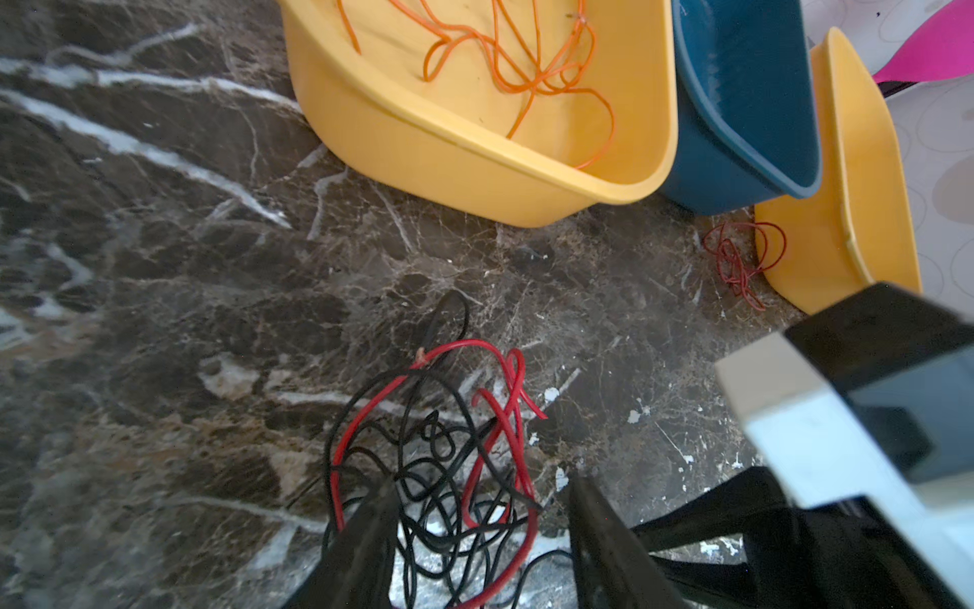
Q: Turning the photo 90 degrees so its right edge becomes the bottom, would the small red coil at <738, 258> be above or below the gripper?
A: below
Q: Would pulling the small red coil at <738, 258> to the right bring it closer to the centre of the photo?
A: no
